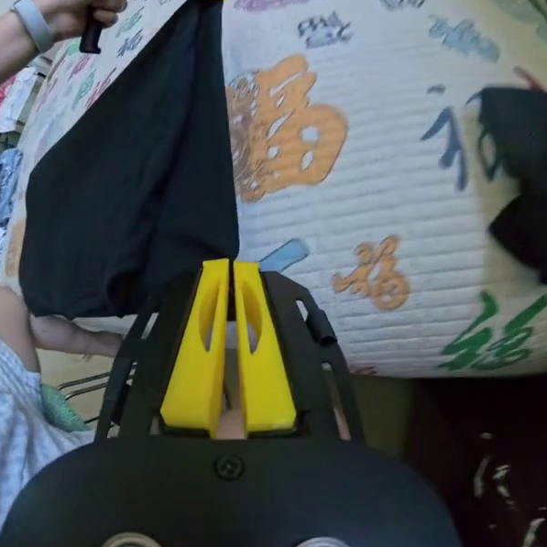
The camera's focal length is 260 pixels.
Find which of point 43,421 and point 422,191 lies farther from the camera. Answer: point 43,421
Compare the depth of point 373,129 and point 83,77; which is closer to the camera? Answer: point 373,129
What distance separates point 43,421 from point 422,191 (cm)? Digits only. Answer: 56.7
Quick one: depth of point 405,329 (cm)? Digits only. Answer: 18.7
